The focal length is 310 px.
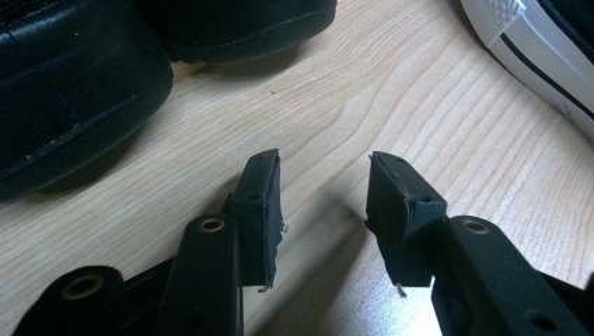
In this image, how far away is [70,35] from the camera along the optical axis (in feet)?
0.224

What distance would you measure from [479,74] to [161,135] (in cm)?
16.2

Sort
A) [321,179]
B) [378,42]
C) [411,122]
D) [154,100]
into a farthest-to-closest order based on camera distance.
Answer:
[378,42] → [411,122] → [321,179] → [154,100]

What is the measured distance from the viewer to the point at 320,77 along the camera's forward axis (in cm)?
14.5

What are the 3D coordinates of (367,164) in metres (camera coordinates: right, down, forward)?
(0.029, -0.002, 0.125)

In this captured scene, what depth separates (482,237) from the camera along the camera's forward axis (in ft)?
0.208

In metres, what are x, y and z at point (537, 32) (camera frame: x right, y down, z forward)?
(0.113, -0.064, 0.142)

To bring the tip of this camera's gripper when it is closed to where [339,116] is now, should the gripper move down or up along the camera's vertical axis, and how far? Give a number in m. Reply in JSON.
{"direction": "up", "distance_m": 0.030}

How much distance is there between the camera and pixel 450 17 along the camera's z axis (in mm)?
186

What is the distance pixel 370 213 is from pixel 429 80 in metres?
0.087

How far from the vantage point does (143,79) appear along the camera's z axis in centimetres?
8.9

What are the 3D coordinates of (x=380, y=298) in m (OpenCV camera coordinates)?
(0.027, 0.043, 0.099)

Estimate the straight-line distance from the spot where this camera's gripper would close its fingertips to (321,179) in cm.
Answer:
0.6

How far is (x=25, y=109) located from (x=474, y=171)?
15.1cm

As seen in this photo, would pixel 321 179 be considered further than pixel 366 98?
No

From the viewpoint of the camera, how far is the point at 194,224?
69mm

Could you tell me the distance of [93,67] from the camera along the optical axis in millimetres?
75

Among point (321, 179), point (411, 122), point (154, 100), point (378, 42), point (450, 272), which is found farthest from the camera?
point (378, 42)

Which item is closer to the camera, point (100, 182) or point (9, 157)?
point (9, 157)

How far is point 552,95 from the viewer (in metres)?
0.152

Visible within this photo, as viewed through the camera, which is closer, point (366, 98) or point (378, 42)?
point (366, 98)

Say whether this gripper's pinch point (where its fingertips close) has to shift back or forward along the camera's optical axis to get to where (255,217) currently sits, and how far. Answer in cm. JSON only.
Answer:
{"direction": "back", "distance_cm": 4.3}

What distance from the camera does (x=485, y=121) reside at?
146 mm

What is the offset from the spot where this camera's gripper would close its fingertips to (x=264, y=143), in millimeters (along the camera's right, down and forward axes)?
(-23, -17, 9)

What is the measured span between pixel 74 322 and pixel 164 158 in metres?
0.072

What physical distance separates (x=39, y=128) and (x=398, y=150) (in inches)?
4.71

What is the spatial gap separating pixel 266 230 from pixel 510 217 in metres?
0.105
